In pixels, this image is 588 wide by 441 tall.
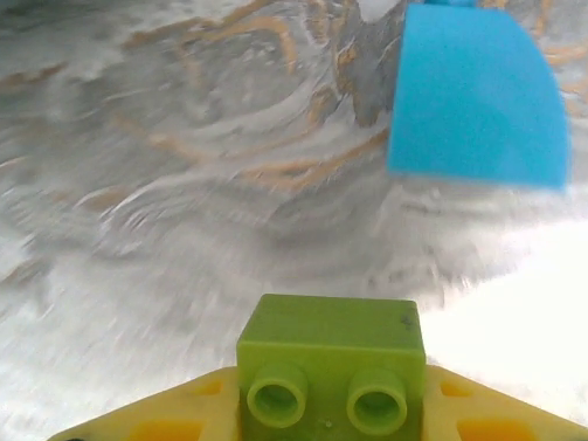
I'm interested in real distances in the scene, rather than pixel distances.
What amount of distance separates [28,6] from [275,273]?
3.66 inches

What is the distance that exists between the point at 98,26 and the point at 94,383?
10.4 centimetres

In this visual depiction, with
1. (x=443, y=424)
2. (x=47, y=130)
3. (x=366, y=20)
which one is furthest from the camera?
(x=47, y=130)

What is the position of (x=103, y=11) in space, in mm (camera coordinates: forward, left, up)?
(117, 47, 52)

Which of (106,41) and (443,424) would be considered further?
(106,41)

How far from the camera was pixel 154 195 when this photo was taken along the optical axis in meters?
0.126

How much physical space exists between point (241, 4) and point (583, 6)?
0.077m

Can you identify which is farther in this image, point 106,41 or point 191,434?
point 106,41

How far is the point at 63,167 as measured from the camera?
129mm

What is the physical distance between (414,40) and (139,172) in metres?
0.081

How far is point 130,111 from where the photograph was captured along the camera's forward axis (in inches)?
4.79

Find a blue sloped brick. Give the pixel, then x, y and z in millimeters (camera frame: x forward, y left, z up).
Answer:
[478, 92], at (75, -31, 21)

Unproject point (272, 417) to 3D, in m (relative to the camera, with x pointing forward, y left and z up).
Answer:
(0.075, 0.003, -0.032)

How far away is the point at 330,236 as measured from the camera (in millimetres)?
120

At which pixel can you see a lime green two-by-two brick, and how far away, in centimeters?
[329, 345], 7.6 centimeters

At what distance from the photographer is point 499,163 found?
0.255ft

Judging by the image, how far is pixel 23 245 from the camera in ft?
0.452

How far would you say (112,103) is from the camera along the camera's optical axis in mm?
122

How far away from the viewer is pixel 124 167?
0.126 meters
